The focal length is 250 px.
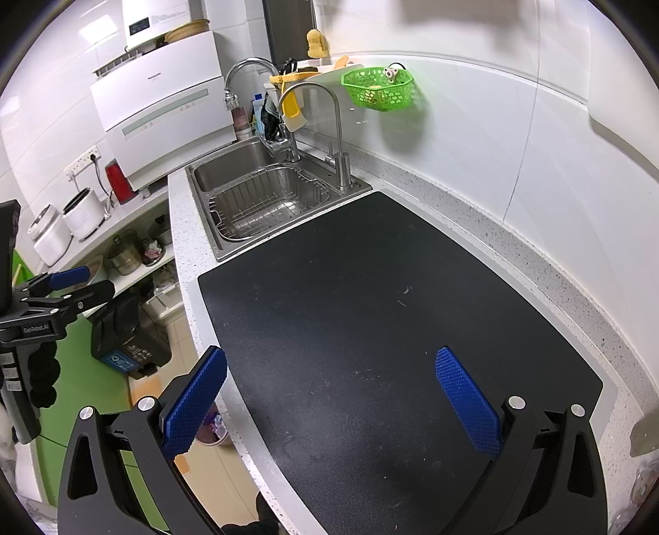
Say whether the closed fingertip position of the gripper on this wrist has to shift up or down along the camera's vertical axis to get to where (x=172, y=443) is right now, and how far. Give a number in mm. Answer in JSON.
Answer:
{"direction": "down", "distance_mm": 17}

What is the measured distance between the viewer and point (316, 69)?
1.678 feet

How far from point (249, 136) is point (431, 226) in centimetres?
100.4

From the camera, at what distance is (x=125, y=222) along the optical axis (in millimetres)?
862

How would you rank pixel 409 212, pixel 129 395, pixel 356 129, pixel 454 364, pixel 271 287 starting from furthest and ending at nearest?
1. pixel 129 395
2. pixel 356 129
3. pixel 409 212
4. pixel 271 287
5. pixel 454 364

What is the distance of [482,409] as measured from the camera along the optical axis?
6.7 cm

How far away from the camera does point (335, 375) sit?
0.310 m

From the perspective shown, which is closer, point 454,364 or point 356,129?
point 454,364

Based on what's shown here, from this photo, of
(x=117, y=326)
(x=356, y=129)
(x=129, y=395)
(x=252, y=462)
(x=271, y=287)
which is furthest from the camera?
(x=129, y=395)

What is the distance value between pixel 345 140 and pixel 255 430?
0.739 metres

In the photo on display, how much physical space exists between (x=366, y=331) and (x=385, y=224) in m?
0.242

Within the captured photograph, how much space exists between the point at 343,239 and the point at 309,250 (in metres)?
0.069

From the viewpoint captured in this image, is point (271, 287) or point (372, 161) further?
point (372, 161)

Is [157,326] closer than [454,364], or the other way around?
[454,364]

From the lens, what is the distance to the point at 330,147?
58.3cm

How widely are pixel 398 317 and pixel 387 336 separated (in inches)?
1.43

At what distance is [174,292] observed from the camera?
4.317ft

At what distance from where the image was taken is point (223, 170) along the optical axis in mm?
978

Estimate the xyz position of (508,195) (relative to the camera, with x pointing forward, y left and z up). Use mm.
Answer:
(344, -306, 146)

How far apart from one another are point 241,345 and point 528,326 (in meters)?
0.453

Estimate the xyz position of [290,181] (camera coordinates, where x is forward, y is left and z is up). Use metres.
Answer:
(0.752, 0.133, 0.311)

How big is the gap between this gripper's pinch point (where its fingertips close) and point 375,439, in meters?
0.200

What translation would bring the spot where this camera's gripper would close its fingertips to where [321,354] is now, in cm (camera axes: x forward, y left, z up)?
(20.1, 1.6, -6.6)

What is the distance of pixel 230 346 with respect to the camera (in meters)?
0.348

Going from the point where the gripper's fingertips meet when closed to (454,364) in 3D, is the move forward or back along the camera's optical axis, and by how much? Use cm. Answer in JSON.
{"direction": "back", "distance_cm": 3.5}

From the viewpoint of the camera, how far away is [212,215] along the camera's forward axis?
2.022ft

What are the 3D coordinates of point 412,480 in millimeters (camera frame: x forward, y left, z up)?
(210, -91, -230)
